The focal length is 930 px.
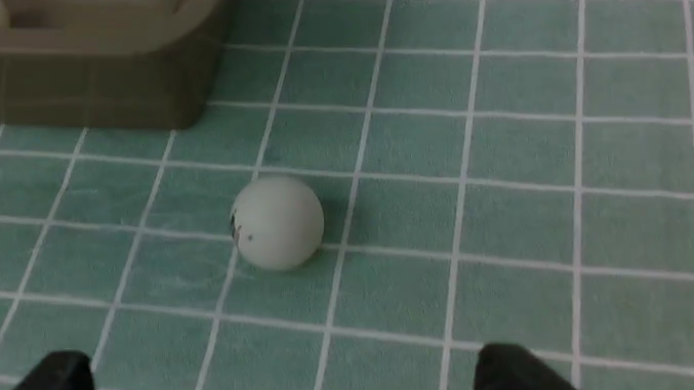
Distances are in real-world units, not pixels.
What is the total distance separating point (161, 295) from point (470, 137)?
15.7 centimetres

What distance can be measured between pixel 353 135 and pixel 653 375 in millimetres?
166

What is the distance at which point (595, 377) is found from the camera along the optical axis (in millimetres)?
359

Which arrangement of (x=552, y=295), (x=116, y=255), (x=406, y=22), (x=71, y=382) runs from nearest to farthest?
(x=71, y=382) < (x=552, y=295) < (x=116, y=255) < (x=406, y=22)

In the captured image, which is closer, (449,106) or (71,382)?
(71,382)

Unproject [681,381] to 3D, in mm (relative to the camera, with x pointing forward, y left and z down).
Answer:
(356, -121, 68)

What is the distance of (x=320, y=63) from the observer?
0.471m

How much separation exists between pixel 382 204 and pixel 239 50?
12.8 cm

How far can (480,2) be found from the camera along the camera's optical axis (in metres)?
0.486

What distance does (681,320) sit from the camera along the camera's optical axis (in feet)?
1.215

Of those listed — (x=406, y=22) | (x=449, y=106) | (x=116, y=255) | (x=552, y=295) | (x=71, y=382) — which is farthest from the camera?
(x=406, y=22)

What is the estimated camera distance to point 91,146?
45.4 cm

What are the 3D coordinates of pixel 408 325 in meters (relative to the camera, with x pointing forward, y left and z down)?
(0.380, -0.024, 0.052)

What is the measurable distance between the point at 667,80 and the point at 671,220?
0.255 feet

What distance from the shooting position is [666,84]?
44.0 cm

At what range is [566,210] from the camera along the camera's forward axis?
1.327ft

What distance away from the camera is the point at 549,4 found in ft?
1.571

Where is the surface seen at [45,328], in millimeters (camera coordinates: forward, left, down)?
(394, 131, 58)

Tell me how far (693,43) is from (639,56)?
0.084 feet

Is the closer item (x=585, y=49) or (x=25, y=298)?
(x=25, y=298)

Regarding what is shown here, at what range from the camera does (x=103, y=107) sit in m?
0.439

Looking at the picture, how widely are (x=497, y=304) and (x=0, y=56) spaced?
0.232 meters

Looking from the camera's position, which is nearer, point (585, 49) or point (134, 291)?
point (134, 291)
